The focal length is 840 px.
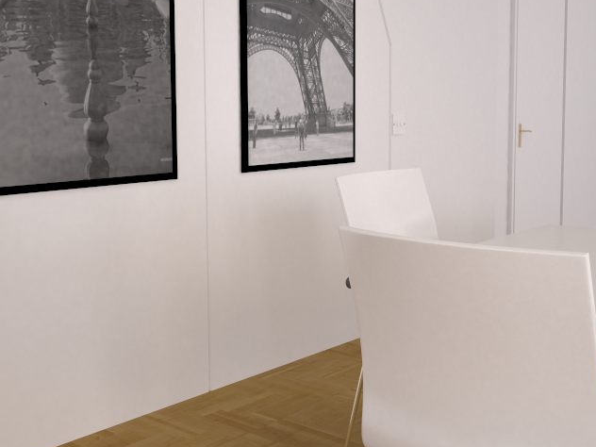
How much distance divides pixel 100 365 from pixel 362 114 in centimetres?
181

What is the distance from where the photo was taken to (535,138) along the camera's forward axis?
5.89 meters

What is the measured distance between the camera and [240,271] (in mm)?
3500

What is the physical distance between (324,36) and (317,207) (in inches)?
30.8

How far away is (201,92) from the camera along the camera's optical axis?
3.24 metres

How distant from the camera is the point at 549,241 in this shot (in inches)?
104

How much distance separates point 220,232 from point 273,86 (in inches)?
26.4

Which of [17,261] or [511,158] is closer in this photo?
[17,261]

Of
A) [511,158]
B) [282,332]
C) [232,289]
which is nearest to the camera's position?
[232,289]

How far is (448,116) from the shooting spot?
468 cm

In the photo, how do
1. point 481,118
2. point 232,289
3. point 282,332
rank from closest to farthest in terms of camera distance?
point 232,289 → point 282,332 → point 481,118

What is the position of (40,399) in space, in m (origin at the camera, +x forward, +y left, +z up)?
(2.80, 0.86, -0.59)

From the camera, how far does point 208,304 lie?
3378 millimetres

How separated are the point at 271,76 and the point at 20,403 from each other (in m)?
1.64

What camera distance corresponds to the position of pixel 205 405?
10.7ft

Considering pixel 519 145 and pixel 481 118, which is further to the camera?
pixel 519 145

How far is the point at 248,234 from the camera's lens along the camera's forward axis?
3.51 metres

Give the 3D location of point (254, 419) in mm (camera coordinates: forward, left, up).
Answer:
(3127, 163, -722)

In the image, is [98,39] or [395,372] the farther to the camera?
[98,39]

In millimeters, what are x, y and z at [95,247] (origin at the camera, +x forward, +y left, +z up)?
(2920, 710, -84)

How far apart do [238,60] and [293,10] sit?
400 mm

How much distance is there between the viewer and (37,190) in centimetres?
271

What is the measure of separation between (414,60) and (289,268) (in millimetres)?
1389
